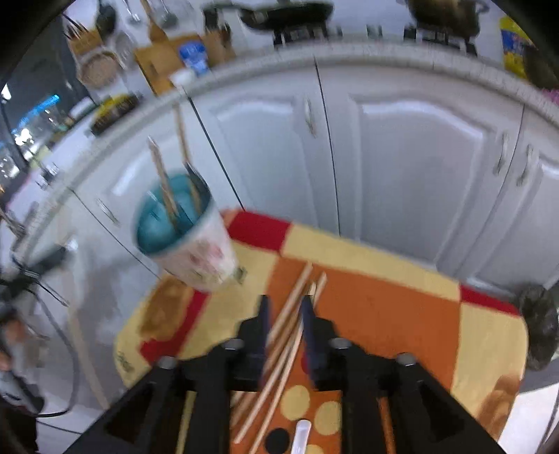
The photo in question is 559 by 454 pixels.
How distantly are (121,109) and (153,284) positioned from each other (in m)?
0.72

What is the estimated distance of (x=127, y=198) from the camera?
498 millimetres

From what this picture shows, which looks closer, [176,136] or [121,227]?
[121,227]

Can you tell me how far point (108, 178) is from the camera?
0.42 meters

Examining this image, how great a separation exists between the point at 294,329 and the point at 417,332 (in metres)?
0.14

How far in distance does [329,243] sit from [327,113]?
1.053 ft

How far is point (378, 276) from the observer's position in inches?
9.94

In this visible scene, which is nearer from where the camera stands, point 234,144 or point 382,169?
point 382,169

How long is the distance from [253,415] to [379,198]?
55.8 cm

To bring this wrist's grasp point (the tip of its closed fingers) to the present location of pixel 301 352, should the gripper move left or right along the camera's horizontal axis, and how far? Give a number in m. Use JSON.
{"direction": "right", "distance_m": 0.021}

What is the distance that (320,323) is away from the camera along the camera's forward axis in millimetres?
94

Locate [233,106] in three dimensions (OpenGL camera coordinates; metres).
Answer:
(-0.137, 0.406, -0.511)

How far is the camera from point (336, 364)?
72 mm

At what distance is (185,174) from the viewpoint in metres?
0.26

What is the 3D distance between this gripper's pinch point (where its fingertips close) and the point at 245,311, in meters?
0.16

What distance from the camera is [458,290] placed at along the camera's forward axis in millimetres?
204

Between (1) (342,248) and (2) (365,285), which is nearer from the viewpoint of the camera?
(2) (365,285)

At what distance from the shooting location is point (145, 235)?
252 millimetres

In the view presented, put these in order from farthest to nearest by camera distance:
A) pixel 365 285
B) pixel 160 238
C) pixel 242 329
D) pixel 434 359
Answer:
1. pixel 160 238
2. pixel 365 285
3. pixel 434 359
4. pixel 242 329

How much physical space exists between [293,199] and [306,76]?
1.413 feet

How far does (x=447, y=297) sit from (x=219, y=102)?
0.70 m

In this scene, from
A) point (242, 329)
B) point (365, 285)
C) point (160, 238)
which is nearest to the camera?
point (242, 329)

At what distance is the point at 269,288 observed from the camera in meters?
0.28

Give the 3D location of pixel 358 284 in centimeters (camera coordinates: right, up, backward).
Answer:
(9.6, -4.6, -25.4)

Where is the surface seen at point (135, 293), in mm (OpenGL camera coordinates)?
(-494, -155, -598)

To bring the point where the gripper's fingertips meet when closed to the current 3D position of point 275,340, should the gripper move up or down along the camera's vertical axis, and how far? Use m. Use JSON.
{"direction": "down", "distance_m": 0.071}

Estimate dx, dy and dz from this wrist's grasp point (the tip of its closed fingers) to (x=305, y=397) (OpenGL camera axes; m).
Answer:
(0.025, -0.122, -0.058)
